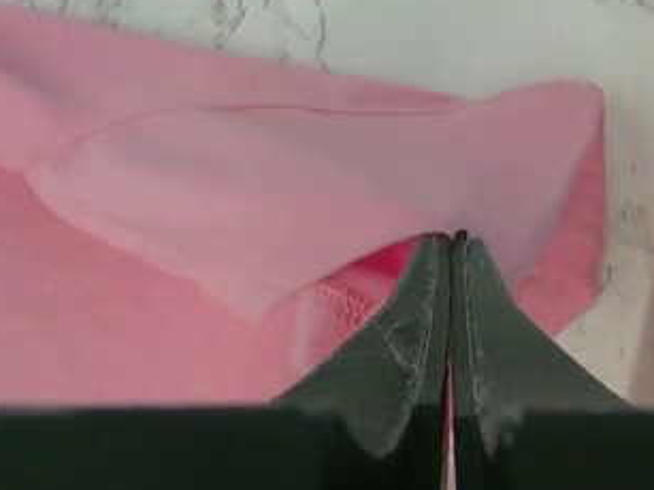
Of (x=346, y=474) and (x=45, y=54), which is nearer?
(x=346, y=474)

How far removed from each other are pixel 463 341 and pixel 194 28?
0.314 meters

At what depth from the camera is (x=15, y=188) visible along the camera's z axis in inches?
14.92

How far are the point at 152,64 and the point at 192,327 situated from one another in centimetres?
11.5

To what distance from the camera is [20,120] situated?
370 mm

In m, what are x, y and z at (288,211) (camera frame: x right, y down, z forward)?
(-0.014, -0.014, 0.335)

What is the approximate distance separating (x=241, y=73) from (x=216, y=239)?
7.8 cm

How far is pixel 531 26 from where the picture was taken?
1.217 feet

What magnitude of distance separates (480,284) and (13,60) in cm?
31.4

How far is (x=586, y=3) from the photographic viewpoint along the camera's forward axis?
1.216 feet

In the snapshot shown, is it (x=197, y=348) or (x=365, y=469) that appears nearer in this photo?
(x=365, y=469)

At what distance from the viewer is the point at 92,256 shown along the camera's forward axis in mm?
372

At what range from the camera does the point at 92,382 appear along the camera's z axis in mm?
365

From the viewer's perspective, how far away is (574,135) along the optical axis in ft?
1.150

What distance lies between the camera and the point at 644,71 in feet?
1.194

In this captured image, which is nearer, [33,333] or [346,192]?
[346,192]

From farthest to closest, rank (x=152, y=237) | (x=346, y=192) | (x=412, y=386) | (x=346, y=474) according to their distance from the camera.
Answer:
1. (x=152, y=237)
2. (x=346, y=192)
3. (x=412, y=386)
4. (x=346, y=474)

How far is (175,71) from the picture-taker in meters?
0.372

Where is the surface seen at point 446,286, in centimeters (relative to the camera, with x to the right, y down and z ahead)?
(1.7, 0.6, 12.0)

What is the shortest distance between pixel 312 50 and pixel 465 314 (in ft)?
0.948

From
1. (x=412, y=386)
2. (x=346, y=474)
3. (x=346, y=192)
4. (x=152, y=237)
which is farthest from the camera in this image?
(x=152, y=237)

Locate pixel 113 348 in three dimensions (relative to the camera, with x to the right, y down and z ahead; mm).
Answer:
(-85, 41, 366)

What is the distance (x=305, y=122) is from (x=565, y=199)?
0.117m
